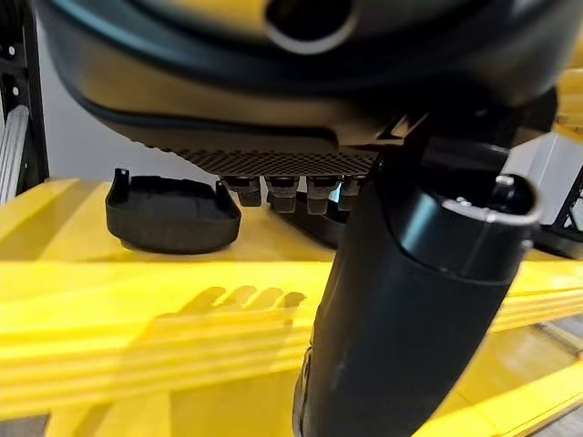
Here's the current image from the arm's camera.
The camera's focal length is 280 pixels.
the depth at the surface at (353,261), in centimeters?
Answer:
6.5 centimeters.
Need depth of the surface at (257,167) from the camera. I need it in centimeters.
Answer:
9.0 centimeters.
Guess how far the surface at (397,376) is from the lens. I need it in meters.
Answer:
0.061 meters.
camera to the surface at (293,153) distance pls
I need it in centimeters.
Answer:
7.4 centimeters.
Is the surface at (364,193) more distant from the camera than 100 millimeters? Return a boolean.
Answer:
False
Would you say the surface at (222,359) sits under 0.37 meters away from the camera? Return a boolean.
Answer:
True
